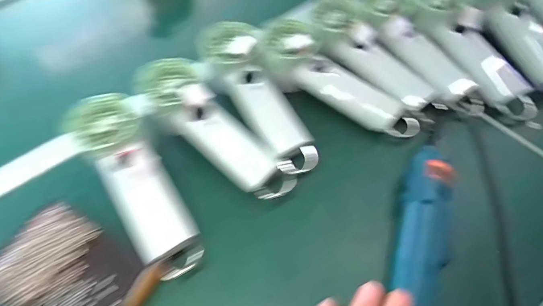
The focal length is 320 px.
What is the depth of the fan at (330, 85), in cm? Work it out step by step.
Opposite edges: (270, 22), (407, 137)
Real span: about 20.1 cm
Span in pixels = sqrt((407 - 270)^2 + (137 - 22)^2) = 179 px
Distance from the camera = focal length * real span / span in pixels = 320 * 20.1 / 179 = 35.9 cm
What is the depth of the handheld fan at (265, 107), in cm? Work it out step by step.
Opposite edges: (219, 21), (297, 175)
Real span: about 18.8 cm
Span in pixels = sqrt((297 - 219)^2 + (175 - 21)^2) = 173 px
Distance from the camera = focal length * real span / span in pixels = 320 * 18.8 / 173 = 34.8 cm
